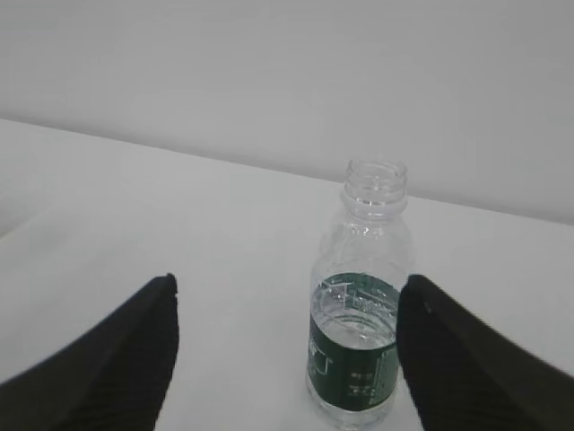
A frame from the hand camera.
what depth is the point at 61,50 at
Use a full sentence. Looking through the camera, the point at 61,50 is about 0.643 m away.
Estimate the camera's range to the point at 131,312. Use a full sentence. The distance from the camera to the point at 131,312 is 0.094 m.
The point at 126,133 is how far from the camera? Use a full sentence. The camera sees the point at 126,133 at a depth of 0.681 m.
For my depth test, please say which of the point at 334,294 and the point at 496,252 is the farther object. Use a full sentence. Measured from the camera, the farther of the point at 334,294 and the point at 496,252 is the point at 496,252.
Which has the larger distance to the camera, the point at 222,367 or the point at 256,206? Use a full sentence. Between the point at 222,367 and the point at 256,206, the one lying at greater depth is the point at 256,206.
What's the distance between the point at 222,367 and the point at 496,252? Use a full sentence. Going straight from the point at 222,367 to the point at 496,252 covers 0.287 m.
